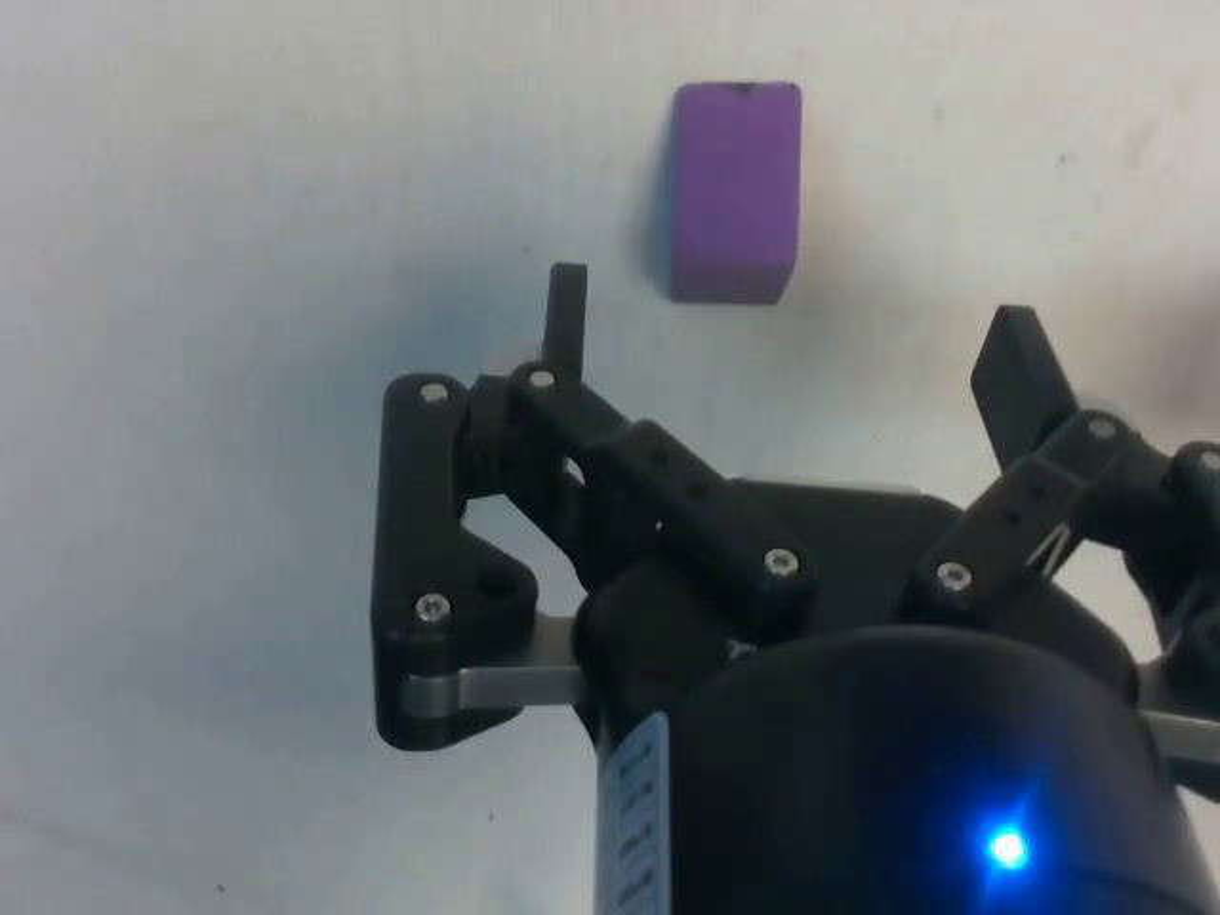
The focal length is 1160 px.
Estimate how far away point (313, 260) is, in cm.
30.1
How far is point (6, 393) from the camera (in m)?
0.328
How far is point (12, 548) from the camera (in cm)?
36.5
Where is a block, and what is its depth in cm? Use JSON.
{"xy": [734, 187], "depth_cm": 26.6}
